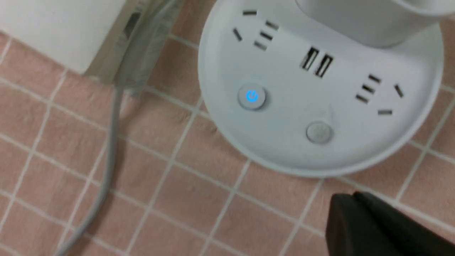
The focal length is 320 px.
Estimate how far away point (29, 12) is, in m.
0.196
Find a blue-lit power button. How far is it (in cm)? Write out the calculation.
Position in the image: (251, 92)
Edges: (238, 96), (265, 96)
Span in the image = 265 − 238 = 27 px
Physical span ≈ 1.6 cm
Distance from the camera = focal length × physical span / span in the image = 320 × 1.6 / 27 = 19.0 cm
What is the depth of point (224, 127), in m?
0.194
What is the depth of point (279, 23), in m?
0.184
